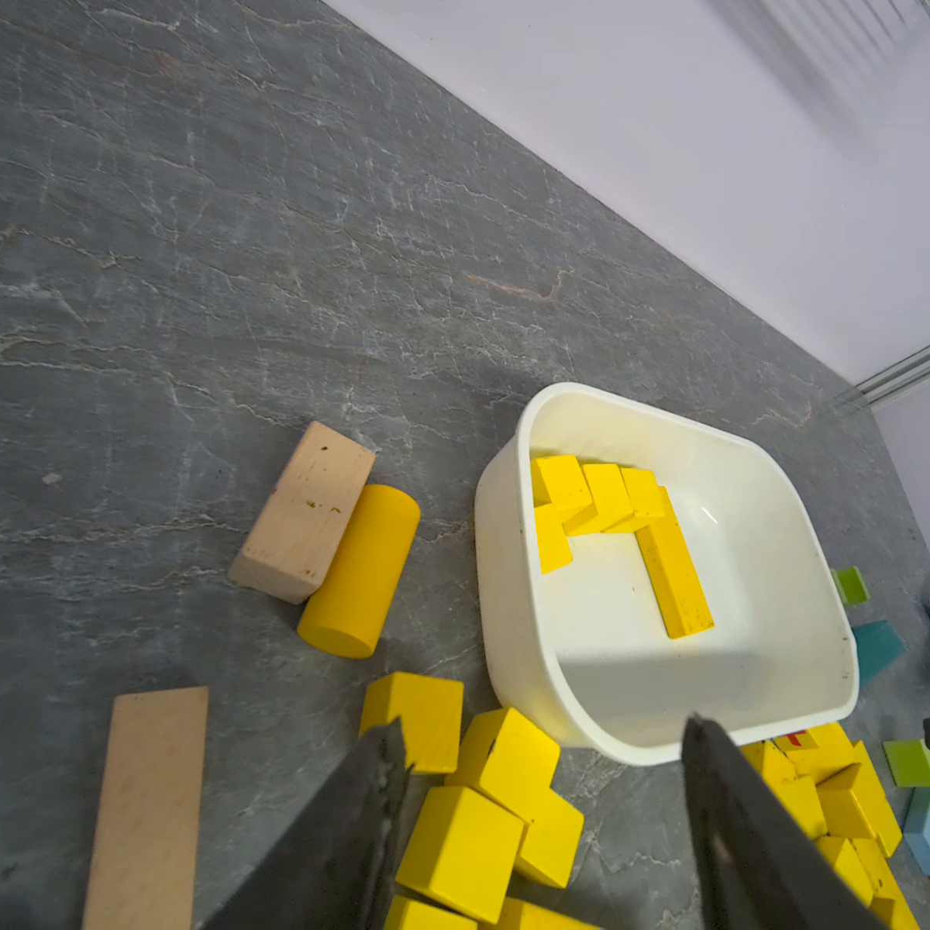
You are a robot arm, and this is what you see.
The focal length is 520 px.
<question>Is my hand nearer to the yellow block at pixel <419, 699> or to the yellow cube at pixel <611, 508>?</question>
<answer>the yellow block</answer>
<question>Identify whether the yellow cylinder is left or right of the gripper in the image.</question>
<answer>left</answer>
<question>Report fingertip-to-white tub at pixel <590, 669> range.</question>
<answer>around 197 millimetres</answer>
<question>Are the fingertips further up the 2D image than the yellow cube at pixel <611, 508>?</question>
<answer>no</answer>
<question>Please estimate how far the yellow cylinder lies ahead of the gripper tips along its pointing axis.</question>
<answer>around 87 millimetres</answer>
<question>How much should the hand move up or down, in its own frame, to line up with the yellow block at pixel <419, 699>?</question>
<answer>74 millimetres down</answer>
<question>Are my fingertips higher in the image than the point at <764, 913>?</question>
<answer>yes</answer>
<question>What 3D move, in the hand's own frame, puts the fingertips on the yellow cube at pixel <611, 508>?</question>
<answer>46 millimetres right, then 73 millimetres down, then 195 millimetres forward</answer>
